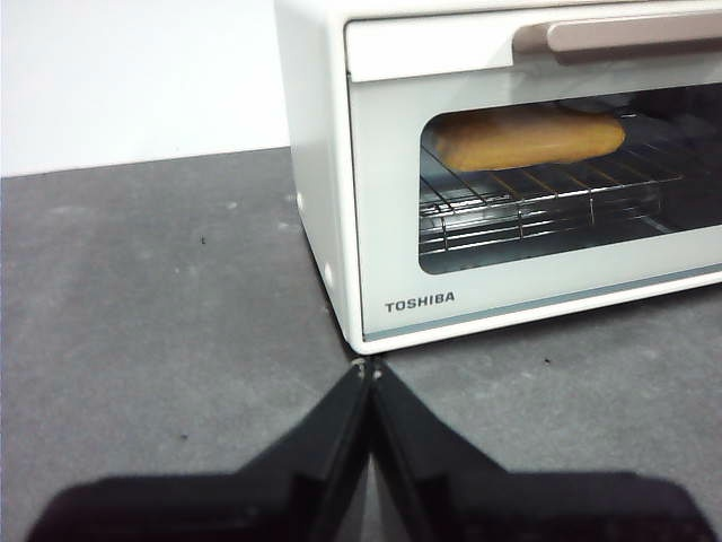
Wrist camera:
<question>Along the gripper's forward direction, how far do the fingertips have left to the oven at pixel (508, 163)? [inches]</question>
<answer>Something like 8.4 in.</answer>
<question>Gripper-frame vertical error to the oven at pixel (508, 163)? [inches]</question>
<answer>Move 0.9 in up.</answer>
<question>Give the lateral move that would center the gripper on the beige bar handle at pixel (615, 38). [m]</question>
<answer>Close to 0.098 m to the right.</answer>
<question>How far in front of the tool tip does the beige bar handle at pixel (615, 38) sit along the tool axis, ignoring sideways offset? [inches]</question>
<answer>Estimated 4.8 in.</answer>
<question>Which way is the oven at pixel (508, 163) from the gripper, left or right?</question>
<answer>For the oven at pixel (508, 163), it's right.</answer>
